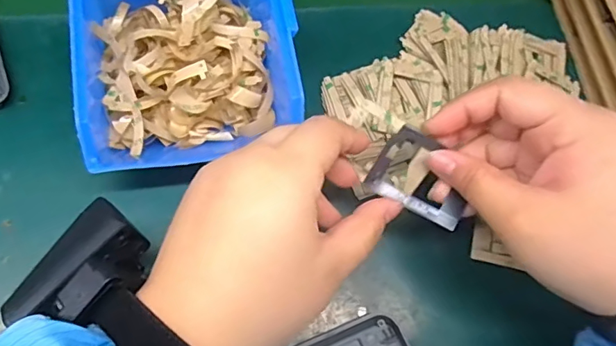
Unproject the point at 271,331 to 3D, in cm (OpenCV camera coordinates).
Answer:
(-1.7, 6.6, 21.0)

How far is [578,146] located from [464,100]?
5.5cm

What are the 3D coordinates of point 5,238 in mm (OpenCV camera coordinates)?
(-180, 39, 272)

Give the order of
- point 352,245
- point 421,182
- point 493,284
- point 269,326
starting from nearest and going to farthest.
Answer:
1. point 269,326
2. point 352,245
3. point 421,182
4. point 493,284

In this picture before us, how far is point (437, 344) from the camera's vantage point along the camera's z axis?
0.995 ft

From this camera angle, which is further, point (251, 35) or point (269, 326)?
point (251, 35)

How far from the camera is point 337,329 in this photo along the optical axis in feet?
0.947

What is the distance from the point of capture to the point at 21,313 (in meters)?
0.201

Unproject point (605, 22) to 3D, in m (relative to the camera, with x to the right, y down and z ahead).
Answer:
(0.189, -0.099, 0.361)

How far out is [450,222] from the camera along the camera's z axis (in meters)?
0.281

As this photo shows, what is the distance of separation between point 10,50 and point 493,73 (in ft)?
1.069

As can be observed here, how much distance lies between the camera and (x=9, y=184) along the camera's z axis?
11.01 inches

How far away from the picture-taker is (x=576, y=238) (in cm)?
22.6

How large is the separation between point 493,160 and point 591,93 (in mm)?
125

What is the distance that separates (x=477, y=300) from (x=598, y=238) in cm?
10.8

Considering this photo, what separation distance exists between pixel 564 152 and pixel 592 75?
0.156 metres

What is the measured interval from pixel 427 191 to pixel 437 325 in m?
0.080

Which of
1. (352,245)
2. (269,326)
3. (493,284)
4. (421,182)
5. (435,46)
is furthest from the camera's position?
(435,46)

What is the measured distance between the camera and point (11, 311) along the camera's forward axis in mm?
203

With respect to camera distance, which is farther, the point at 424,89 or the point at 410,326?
the point at 424,89

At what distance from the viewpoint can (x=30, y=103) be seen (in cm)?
29.9

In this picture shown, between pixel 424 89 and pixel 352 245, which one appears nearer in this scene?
pixel 352 245

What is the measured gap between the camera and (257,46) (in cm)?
31.4
